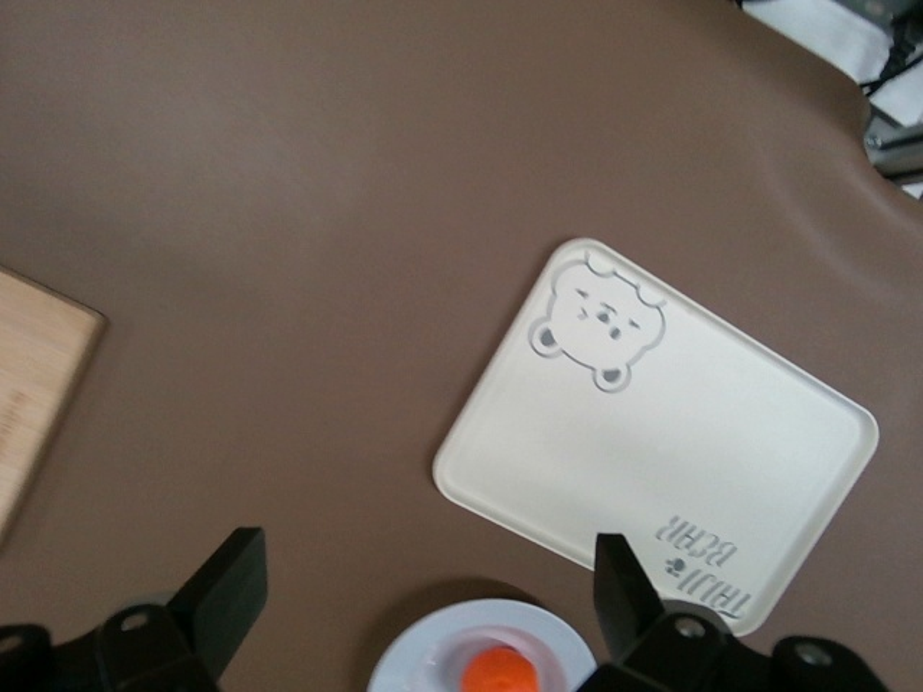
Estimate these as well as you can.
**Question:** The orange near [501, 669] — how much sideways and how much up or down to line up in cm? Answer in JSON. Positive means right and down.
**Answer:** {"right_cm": 4.2, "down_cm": 25.5}

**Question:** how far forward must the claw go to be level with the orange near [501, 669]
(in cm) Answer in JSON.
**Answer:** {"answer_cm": 31.9}

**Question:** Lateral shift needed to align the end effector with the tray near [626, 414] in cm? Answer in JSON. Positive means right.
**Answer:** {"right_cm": 15.9}

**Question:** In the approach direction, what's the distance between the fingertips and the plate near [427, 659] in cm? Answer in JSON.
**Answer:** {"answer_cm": 33.3}

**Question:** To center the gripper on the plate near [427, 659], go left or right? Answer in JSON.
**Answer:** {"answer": "left"}

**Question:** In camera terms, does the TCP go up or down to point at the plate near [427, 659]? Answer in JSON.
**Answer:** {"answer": "down"}

